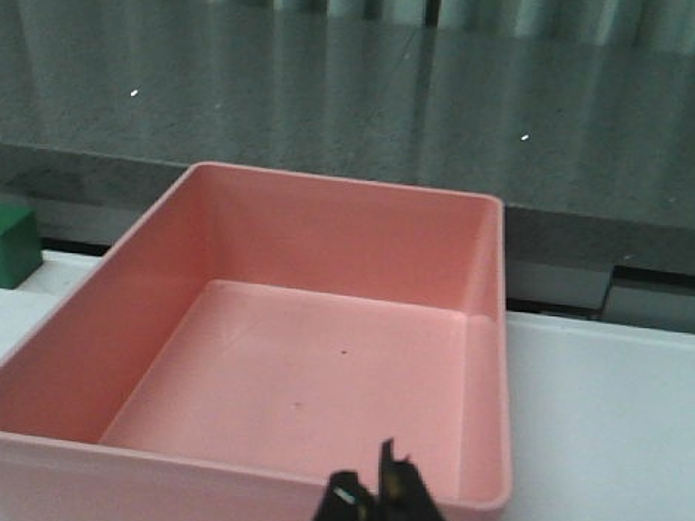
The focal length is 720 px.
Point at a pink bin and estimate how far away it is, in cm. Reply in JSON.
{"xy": [283, 321], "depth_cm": 56.3}
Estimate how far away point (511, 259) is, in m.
0.592
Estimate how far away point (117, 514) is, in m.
0.321
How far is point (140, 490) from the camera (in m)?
0.309
